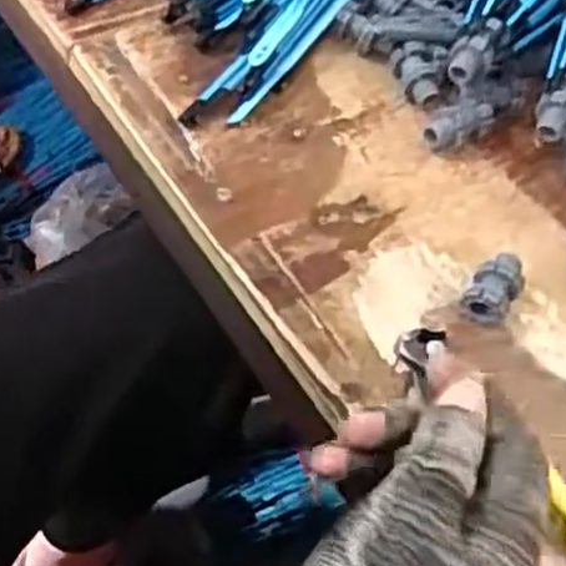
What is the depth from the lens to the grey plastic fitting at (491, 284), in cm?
45.9
